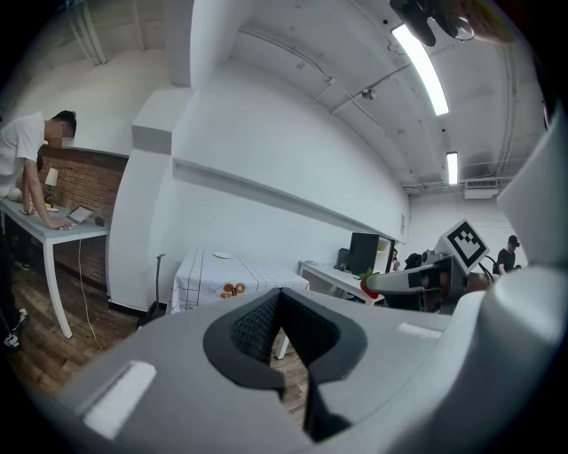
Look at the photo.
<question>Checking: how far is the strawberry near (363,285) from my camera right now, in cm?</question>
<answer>Approx. 17 cm.</answer>
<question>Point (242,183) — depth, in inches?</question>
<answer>Approx. 51 in.</answer>
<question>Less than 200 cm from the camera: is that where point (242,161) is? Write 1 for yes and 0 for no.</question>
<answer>1</answer>
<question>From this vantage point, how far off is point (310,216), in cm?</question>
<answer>Approx. 171 cm.</answer>
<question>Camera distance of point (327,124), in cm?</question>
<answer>Approx. 171 cm.</answer>
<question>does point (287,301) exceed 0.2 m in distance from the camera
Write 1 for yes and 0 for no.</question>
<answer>0</answer>
